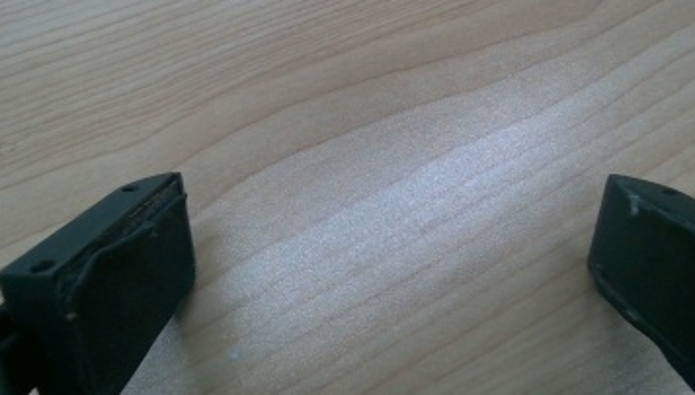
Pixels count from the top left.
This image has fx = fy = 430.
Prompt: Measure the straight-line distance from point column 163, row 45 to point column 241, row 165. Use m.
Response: Approx. 0.047 metres

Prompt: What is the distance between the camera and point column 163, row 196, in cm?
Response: Approx. 8.3 centimetres

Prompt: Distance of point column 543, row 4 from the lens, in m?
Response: Approx. 0.131 metres

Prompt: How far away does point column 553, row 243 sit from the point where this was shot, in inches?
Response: Approx. 4.1 inches

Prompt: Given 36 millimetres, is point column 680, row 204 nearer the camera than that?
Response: No

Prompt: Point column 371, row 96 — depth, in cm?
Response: Approx. 12.0 centimetres

